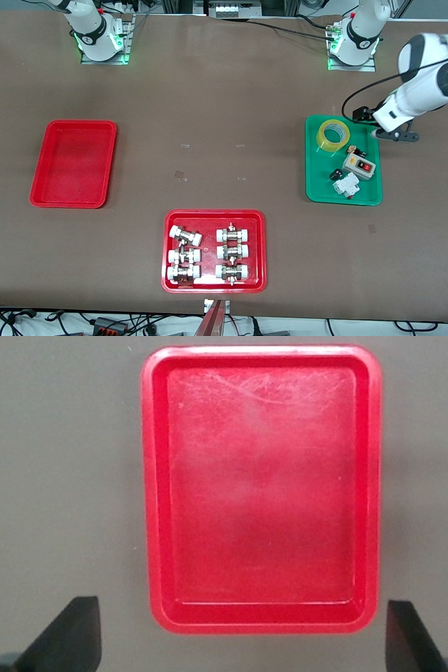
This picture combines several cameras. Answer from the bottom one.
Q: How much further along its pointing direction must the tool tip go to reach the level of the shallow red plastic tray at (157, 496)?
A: Projected onto the approach axis, the distance from the fingertips to the shallow red plastic tray at (157, 496) comes to 38.7 cm.
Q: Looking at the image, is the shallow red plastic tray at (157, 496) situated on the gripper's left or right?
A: With respect to the fingers, the shallow red plastic tray at (157, 496) is located on the left.
